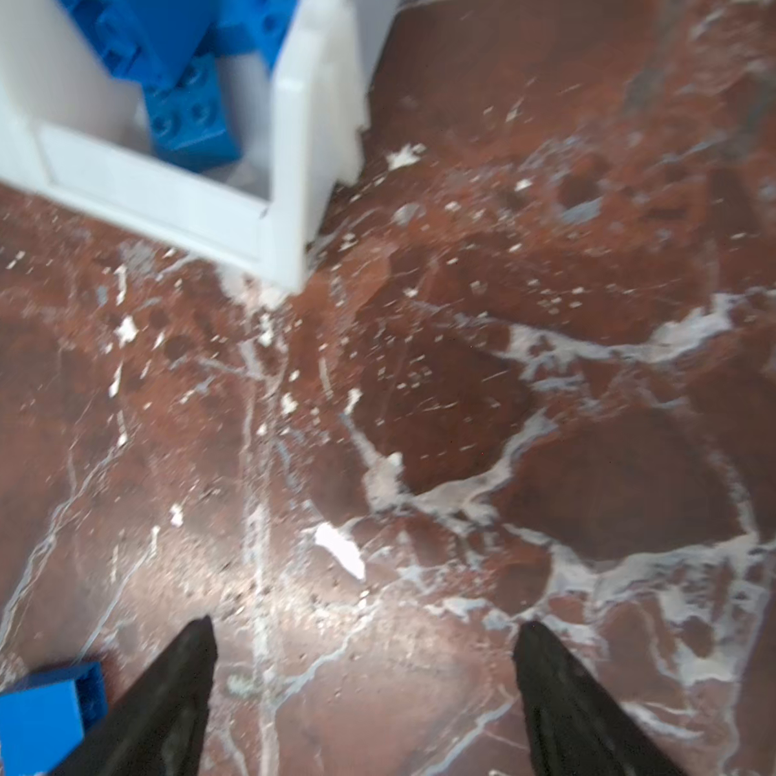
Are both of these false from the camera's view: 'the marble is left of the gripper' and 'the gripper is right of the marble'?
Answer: yes
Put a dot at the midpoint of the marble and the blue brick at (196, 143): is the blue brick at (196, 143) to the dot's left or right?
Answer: left
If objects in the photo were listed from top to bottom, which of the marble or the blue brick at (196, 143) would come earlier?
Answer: the blue brick
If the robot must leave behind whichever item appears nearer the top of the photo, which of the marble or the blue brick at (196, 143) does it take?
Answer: the marble
